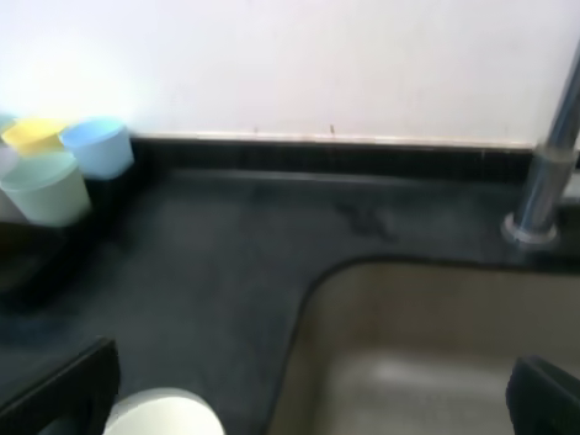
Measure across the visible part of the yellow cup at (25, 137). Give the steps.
Physical size ≈ 6.7 cm
Edge pixels: (1, 137), (57, 137)
Size in the image = 57 - 1 = 56 px
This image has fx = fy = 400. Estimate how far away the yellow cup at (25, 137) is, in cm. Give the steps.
Distance from the camera = focal length × physical size / size in the image = 400 × 6.7 / 56 = 47.9 cm
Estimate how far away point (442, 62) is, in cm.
43.4
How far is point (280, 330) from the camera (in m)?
0.36
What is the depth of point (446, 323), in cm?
35.3
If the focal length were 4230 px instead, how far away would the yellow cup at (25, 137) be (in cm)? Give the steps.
Distance from the camera = focal length × physical size / size in the image = 4230 × 6.7 / 56 = 506.1 cm
